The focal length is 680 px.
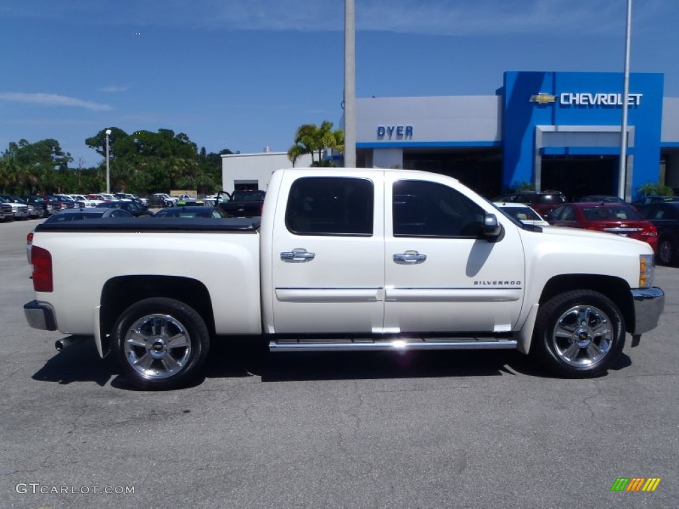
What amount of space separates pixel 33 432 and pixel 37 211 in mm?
46571

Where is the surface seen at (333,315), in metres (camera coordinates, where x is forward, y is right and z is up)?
(6.23, -0.06, -0.56)

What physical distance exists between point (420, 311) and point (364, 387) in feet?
2.94

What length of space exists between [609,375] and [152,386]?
4.45 m

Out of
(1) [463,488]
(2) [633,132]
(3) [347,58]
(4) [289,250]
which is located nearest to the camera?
(1) [463,488]

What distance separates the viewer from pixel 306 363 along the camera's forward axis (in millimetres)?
7238

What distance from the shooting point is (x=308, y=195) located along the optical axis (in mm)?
6320

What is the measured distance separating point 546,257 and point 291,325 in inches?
97.1

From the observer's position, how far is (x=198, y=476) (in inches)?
179

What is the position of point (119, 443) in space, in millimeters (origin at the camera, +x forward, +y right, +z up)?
(5086, -1648, -1419)

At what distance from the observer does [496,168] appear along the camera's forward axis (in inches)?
1898

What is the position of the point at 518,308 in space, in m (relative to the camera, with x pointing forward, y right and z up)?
(6.38, 1.69, -0.51)

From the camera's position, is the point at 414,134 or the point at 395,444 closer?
the point at 395,444

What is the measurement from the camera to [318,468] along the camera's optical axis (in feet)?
15.2

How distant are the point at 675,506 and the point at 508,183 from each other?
114ft

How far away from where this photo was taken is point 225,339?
24.8ft

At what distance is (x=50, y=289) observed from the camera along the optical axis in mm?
6070

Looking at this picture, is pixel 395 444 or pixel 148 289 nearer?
pixel 395 444

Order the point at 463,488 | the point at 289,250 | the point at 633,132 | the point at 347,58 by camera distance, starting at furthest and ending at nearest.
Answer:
the point at 633,132 > the point at 347,58 > the point at 289,250 > the point at 463,488

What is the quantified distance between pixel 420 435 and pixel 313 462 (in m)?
0.95

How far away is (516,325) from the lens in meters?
6.47

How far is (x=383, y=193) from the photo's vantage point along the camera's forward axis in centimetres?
633

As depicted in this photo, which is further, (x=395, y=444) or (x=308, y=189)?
(x=308, y=189)
